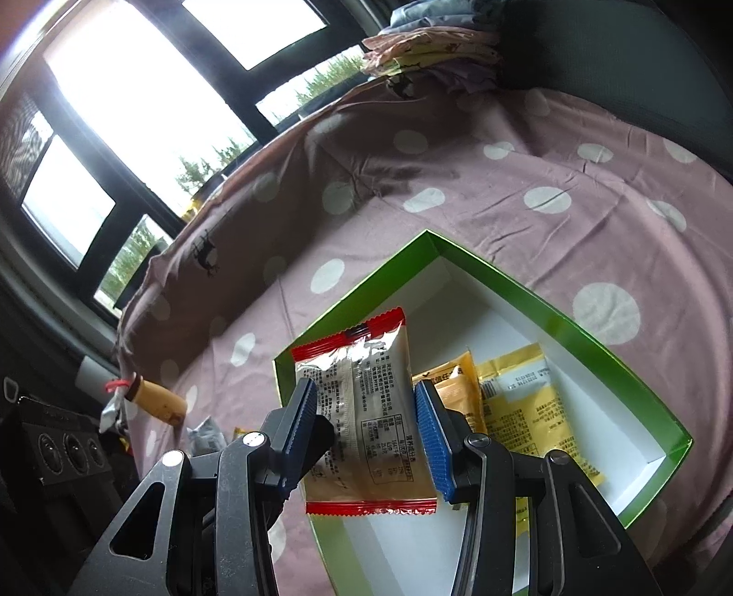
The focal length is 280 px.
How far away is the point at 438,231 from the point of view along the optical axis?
1.180ft

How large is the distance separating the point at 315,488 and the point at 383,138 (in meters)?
0.582

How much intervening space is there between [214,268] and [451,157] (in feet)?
1.803

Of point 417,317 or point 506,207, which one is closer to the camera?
point 417,317

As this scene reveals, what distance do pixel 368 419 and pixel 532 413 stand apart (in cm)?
11.5

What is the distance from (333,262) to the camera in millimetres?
455

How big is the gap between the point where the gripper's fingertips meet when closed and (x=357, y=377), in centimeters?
0.8

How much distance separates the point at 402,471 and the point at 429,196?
0.409 meters

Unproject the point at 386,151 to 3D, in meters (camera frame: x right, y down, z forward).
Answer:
(0.045, -0.322, 0.493)

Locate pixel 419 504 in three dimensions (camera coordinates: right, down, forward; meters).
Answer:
(0.024, 0.082, 0.100)

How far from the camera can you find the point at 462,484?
0.066 meters

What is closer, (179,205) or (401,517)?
(401,517)

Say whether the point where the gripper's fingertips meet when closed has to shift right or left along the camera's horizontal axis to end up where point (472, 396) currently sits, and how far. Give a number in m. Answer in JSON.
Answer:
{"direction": "right", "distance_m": 0.061}

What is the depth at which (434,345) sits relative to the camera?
261 millimetres

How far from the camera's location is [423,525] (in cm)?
16.5

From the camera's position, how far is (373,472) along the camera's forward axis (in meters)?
0.111

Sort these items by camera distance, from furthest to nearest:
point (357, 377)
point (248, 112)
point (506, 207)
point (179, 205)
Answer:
point (179, 205), point (248, 112), point (506, 207), point (357, 377)

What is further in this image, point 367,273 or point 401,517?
point 367,273

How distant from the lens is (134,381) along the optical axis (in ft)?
1.313

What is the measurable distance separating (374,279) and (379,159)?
35.0cm

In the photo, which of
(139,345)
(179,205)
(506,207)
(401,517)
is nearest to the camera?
(401,517)

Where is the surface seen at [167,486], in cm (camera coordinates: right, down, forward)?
(-5.4, 4.7, 5.2)

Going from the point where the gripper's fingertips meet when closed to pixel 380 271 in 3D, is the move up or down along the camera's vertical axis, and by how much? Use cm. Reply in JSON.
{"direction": "up", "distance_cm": 7.6}

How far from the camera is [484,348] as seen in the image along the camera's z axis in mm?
230

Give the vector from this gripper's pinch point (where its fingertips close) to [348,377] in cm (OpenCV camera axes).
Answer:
(-0.9, -0.6, 0.4)

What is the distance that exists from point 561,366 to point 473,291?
11.4cm

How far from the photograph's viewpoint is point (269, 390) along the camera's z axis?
0.365 meters
